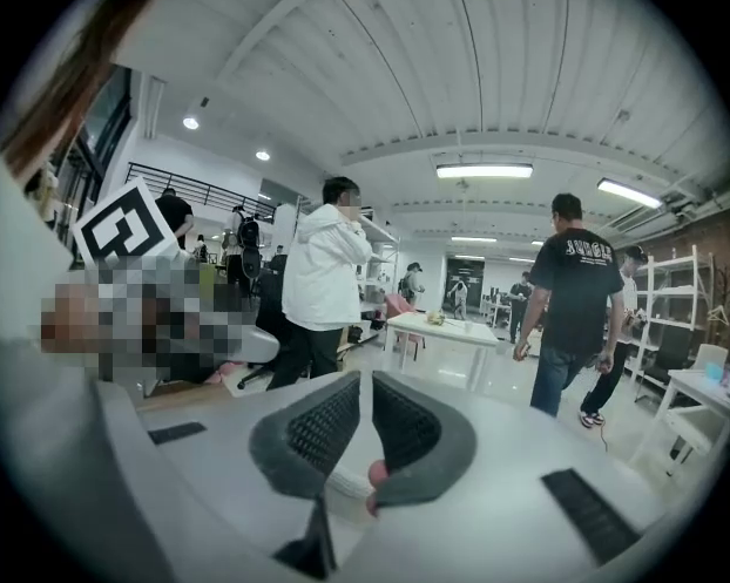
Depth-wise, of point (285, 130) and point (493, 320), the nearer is point (285, 130).
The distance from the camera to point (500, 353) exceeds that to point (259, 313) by 4 feet.
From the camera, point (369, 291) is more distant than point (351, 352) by 4 feet.
